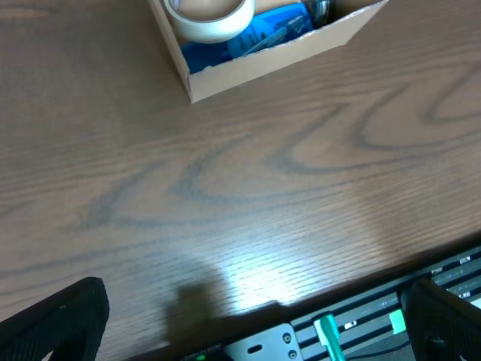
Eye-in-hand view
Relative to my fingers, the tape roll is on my left.
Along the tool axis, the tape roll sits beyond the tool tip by 274 mm.
